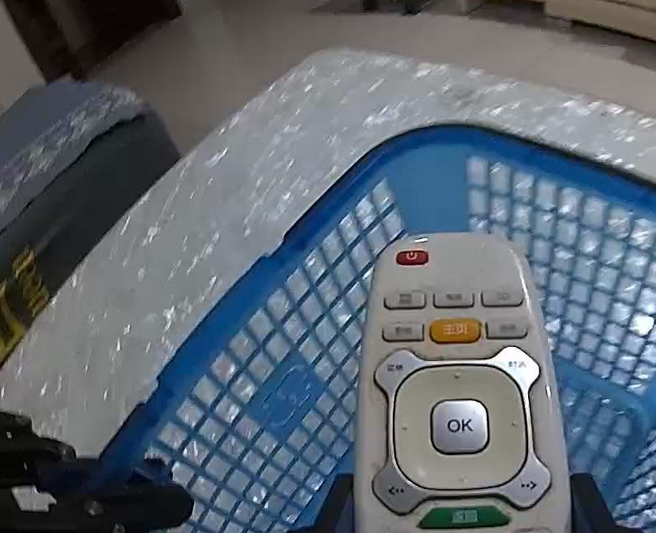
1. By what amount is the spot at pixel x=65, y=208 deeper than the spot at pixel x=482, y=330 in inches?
Around 26.6 inches.
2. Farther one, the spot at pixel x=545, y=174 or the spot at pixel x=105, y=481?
The spot at pixel x=545, y=174.
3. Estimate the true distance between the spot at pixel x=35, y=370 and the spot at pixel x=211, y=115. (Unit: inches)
Around 59.7 inches.
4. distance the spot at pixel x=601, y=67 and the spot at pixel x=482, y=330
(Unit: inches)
Around 59.7 inches.
